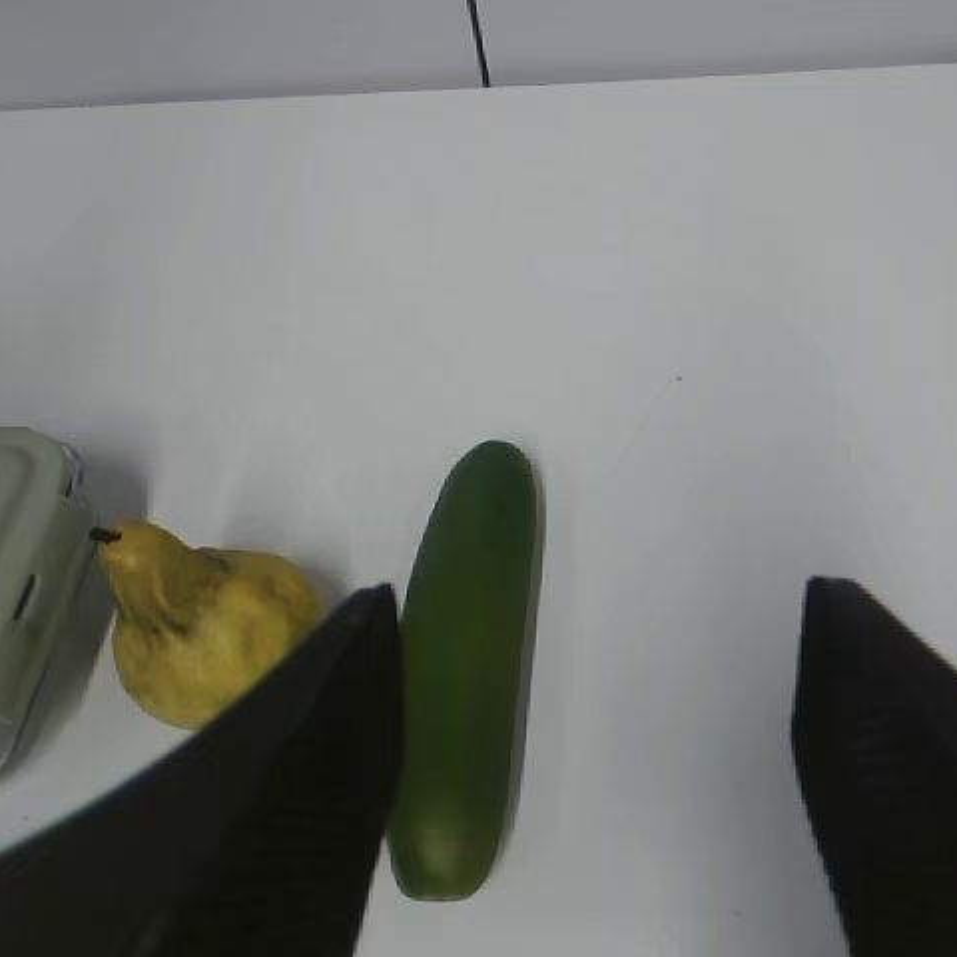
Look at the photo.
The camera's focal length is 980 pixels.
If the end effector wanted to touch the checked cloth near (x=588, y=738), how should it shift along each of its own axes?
Checked cloth not found

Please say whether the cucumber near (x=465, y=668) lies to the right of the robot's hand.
Nope

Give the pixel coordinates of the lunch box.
(x=4, y=601)

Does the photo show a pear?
Yep

